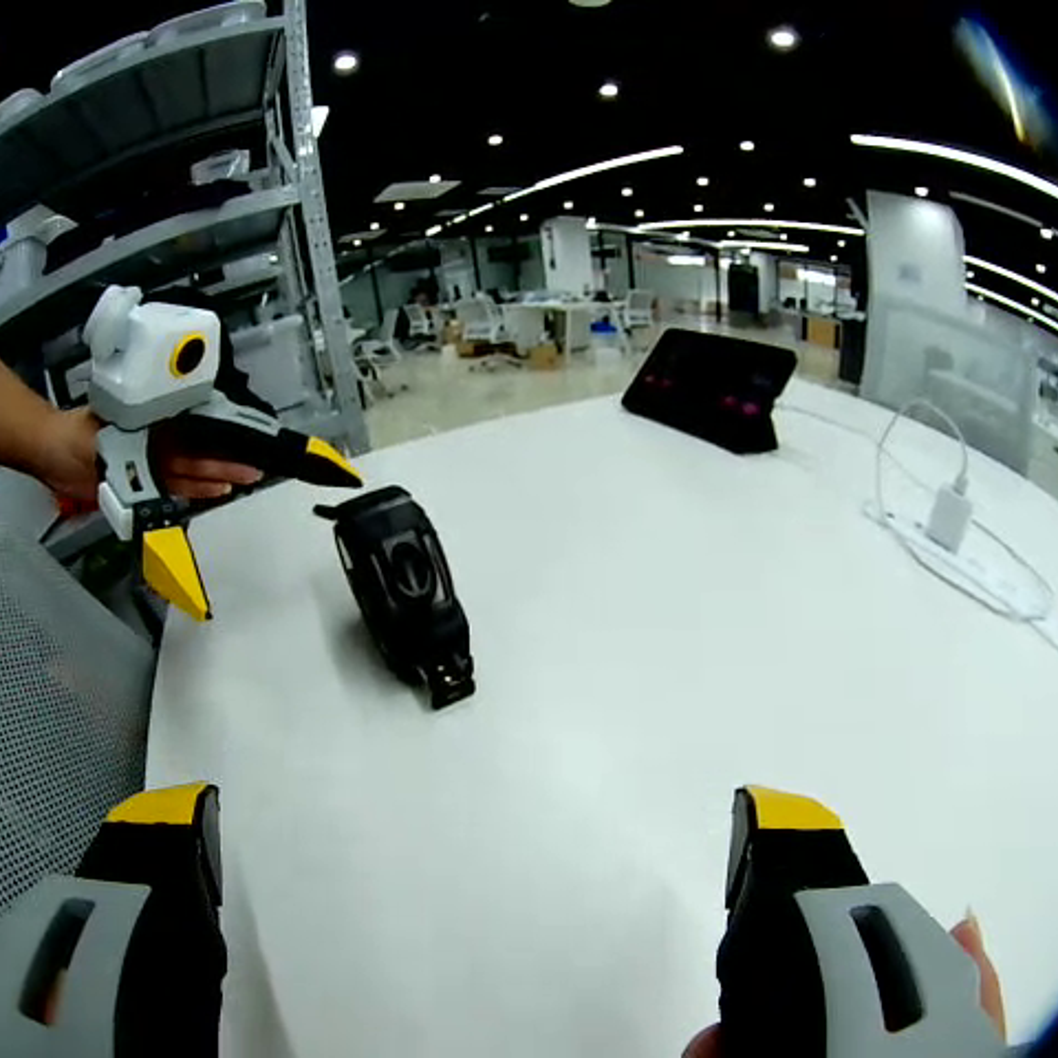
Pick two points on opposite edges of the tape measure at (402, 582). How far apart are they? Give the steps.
True span ≈ 11.2 cm
Endpoints: (363, 494), (456, 701)
Span in pixels = √((456 − 363)² + (701 − 494)²) = 227 px
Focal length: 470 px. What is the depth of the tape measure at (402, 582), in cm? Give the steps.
Distance = focal length × true span ÷ span in pixels = 470 × 11.2 ÷ 227 = 23.2 cm
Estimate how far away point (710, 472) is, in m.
0.404
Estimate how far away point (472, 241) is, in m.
4.919
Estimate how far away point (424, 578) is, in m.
0.217
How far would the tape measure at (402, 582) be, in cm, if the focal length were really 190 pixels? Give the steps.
Distance = focal length × true span ÷ span in pixels = 190 × 11.2 ÷ 227 = 9.4 cm
